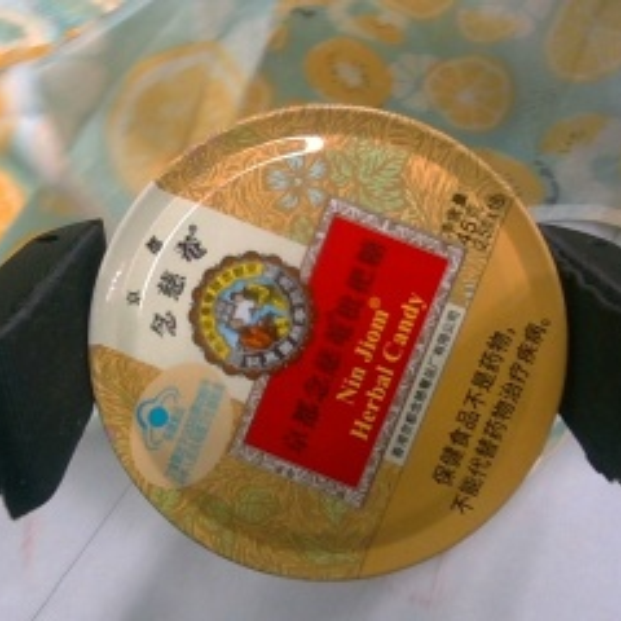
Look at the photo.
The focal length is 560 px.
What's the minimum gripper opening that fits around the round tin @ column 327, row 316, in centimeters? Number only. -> 6.5
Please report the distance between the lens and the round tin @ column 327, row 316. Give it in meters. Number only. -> 0.076
